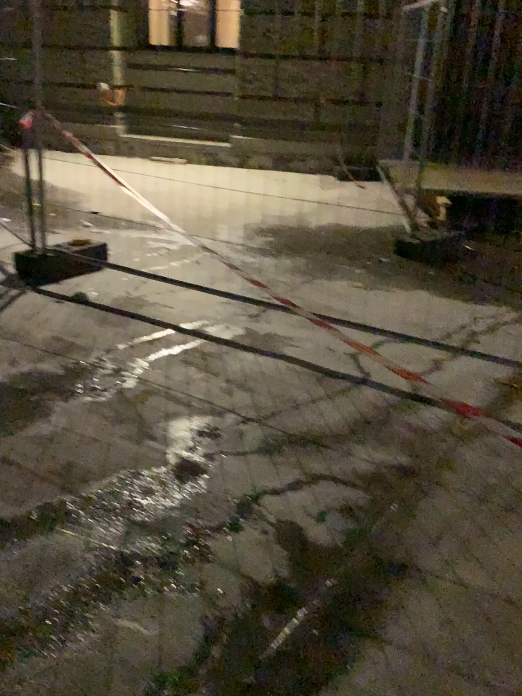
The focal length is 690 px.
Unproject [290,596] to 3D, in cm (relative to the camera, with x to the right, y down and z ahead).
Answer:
(8, 70, 197)

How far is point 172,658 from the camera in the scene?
1.72 m

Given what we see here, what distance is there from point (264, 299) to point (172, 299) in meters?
0.56

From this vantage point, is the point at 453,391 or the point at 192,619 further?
the point at 453,391

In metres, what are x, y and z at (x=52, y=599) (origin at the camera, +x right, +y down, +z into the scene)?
(-0.56, 0.68, 1.87)

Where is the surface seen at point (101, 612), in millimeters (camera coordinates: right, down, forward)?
(-425, 704, 1849)

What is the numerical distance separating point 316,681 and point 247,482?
873 mm

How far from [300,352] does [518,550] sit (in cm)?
165

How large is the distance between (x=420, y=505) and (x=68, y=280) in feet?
9.62

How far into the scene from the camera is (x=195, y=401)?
306 cm

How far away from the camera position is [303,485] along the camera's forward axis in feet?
8.16

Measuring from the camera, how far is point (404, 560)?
6.99 ft

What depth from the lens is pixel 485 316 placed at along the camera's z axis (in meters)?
4.42

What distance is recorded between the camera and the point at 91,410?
2917mm

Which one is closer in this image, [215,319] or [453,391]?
[453,391]

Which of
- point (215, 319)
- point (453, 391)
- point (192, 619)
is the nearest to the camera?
point (192, 619)

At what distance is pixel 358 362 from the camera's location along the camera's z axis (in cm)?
356

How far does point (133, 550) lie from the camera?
82.4 inches

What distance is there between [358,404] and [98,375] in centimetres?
122

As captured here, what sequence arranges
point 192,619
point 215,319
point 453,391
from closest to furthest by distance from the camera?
point 192,619 < point 453,391 < point 215,319

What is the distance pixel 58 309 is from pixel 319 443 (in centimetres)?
198

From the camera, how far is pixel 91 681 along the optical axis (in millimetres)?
1632
